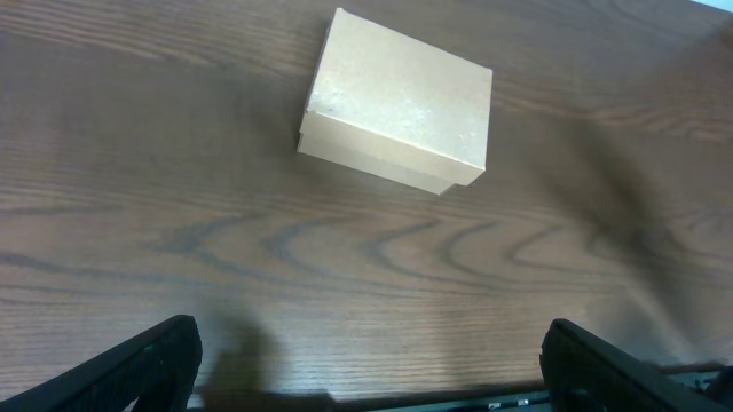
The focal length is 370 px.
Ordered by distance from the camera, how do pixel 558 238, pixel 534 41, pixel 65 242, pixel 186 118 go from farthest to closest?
pixel 534 41
pixel 558 238
pixel 186 118
pixel 65 242

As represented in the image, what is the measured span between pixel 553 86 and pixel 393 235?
0.457 m

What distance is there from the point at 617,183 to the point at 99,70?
0.803 metres

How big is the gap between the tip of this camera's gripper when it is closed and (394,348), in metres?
0.368

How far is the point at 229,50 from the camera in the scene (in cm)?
51.3

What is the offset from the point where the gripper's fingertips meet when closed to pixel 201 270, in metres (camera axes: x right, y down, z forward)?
(-0.184, 0.037, 0.308)

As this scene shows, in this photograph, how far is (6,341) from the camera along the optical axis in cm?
33.6

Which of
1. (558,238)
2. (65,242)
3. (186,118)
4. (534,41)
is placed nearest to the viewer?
(65,242)

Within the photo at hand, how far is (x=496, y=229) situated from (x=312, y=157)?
0.281 meters

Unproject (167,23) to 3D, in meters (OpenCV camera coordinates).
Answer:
(-0.275, -0.247, 0.499)

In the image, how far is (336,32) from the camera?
440 mm

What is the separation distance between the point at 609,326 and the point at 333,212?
0.435 metres

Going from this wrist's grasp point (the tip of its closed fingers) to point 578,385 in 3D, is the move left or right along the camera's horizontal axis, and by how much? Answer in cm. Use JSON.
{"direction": "right", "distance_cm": 4.8}

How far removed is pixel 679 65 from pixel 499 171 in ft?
2.082

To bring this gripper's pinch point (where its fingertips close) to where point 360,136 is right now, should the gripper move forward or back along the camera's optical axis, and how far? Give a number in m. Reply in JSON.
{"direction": "forward", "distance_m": 0.327}

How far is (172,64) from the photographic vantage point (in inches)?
18.88

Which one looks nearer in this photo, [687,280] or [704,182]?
[687,280]

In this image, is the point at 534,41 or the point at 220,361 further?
the point at 534,41

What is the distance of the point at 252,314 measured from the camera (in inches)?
15.88

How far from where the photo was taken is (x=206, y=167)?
1.460 ft

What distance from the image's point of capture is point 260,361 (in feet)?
1.280

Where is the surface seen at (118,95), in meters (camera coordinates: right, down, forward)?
(-0.304, -0.133, 0.444)

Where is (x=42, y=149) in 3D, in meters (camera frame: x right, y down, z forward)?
(-0.356, -0.061, 0.399)

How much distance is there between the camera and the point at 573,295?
53.8cm

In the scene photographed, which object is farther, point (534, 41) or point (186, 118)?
point (534, 41)

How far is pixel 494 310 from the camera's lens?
49.2 centimetres

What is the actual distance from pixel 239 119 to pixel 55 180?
0.207 m
